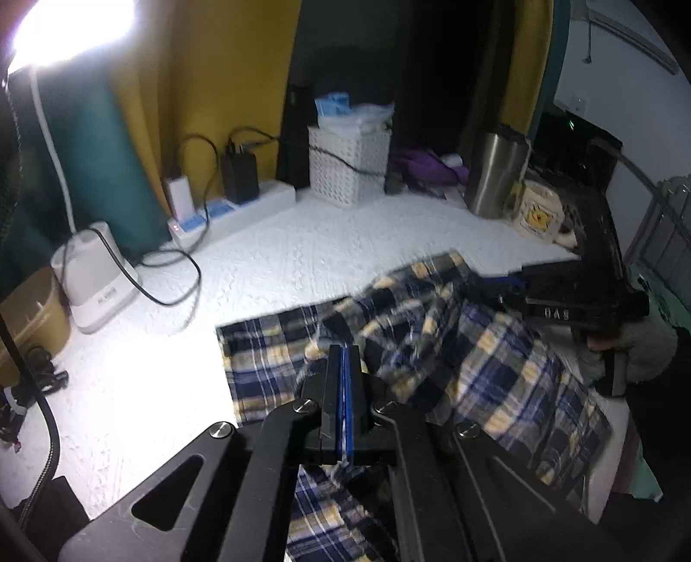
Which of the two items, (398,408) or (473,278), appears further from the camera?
(473,278)

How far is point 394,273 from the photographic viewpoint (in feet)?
0.748

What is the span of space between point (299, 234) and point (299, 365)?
0.632 ft

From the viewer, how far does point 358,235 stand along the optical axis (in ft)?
1.107

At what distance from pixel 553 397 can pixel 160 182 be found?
462mm

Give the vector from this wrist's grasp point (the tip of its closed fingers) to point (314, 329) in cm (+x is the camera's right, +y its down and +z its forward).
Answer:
(-2.1, 0.0, 7.9)

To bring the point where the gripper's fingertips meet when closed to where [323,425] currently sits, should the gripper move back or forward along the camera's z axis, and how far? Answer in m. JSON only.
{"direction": "back", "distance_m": 0.057}

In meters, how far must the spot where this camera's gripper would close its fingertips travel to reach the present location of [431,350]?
0.070

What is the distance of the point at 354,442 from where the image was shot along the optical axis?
6.6 cm

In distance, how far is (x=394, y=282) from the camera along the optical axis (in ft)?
0.708

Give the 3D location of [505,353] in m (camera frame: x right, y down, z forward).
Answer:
(0.115, 0.047, 0.155)

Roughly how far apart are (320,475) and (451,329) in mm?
132

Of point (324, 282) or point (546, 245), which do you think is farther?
point (546, 245)

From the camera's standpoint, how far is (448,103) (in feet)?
1.835

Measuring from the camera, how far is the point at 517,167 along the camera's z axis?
12.54 inches

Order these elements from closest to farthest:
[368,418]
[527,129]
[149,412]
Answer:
[368,418] < [149,412] < [527,129]

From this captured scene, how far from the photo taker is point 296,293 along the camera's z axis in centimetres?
25.8

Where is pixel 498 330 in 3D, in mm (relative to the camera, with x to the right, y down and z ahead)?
(115, 33, 168)

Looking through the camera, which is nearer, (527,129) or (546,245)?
(546,245)

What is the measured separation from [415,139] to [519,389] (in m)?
0.603

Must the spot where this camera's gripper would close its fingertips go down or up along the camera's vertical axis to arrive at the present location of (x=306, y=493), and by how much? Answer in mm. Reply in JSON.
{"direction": "down", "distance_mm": 91}

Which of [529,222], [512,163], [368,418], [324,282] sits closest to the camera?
[368,418]

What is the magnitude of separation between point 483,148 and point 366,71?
0.828 feet

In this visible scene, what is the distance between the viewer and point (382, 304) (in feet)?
0.652

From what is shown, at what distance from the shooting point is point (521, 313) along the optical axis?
0.189 meters

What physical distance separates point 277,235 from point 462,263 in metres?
0.223

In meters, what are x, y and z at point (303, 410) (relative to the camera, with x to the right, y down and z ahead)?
(-0.012, 0.040, 0.077)
